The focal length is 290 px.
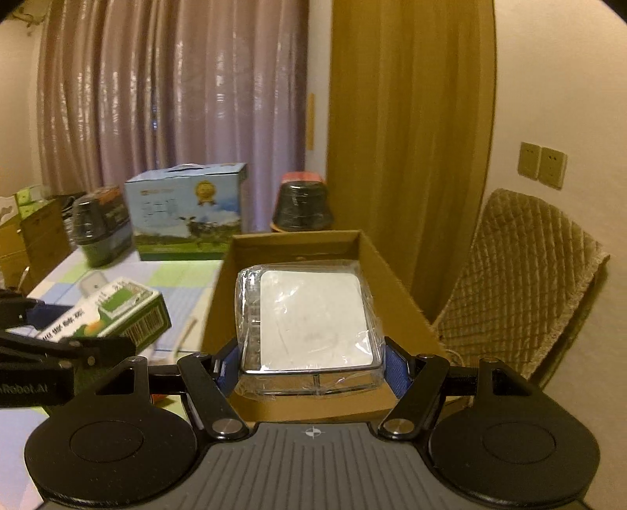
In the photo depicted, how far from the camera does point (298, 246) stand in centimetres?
46.9

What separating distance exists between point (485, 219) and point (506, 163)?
18.4 cm

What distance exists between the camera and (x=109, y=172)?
4.430 ft

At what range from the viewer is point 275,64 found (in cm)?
120.8

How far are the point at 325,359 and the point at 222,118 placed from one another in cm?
155.4

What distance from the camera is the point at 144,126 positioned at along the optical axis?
126.5 centimetres

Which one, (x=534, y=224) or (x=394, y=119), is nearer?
(x=534, y=224)

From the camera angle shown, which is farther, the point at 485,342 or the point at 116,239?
the point at 485,342

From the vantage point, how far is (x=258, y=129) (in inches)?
54.21

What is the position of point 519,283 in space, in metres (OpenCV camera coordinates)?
(0.492, 0.030, 0.572)

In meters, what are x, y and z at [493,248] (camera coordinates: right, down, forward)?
(0.485, -0.058, 0.677)

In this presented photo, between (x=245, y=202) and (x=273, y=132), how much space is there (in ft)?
3.069

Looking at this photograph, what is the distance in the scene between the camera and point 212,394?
0.070 meters

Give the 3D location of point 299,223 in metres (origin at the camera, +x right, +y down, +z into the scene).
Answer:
(-0.026, -0.090, 0.562)

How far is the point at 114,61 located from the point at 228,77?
0.734 m

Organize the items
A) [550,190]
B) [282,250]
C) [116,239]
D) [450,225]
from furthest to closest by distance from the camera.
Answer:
1. [450,225]
2. [116,239]
3. [550,190]
4. [282,250]

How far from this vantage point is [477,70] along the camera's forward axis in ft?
1.974

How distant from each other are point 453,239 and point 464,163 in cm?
25.4

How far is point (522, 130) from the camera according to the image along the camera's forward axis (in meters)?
0.569

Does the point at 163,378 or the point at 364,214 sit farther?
the point at 364,214

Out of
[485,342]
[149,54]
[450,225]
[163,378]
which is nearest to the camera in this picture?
[163,378]

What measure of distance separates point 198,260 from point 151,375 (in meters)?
0.608

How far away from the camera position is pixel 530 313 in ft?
1.721
